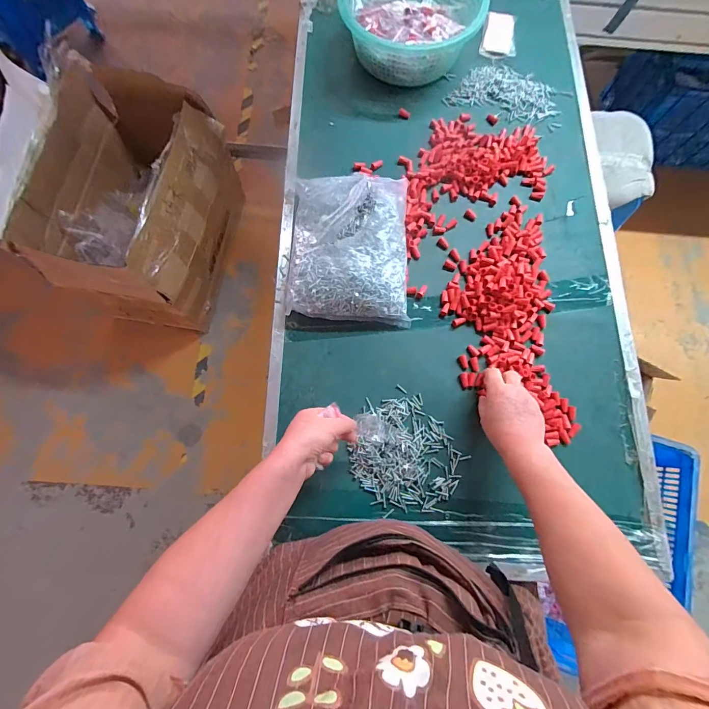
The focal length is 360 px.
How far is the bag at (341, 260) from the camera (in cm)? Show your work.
Edges: (350, 174), (349, 321)
Real size ≈ 24.9 cm
Apparent size = √((350 − 349)² + (321 − 174)²) = 147 px
Depth = focal length × real size ÷ apparent size = 360 × 24.9 ÷ 147 = 61.0 cm
